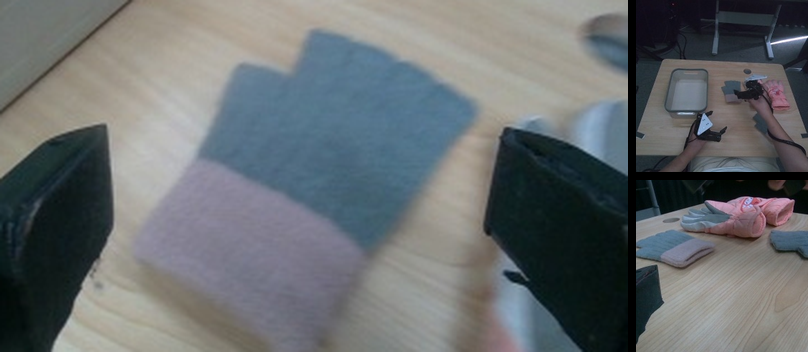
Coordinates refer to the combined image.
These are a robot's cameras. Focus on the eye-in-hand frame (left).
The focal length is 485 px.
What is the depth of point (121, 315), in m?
0.189
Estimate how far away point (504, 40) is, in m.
0.268
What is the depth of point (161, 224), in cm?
19.7
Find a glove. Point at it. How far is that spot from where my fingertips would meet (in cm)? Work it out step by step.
Where the fingertips would meet: pixel (289, 168), depth ≈ 11.2 cm
Glove: pixel (315, 188), depth ≈ 20.4 cm
Ahead = object depth − fingertip depth = 20.4 − 11.2 = 9.2 cm
Right of the fingertips ≈ 1.9 cm
Down from the fingertips ≈ 1.5 cm
Total distance = √(ahead² + right² + down²) = √(9.2² + 1.9² + 1.5²) = 9.5 cm
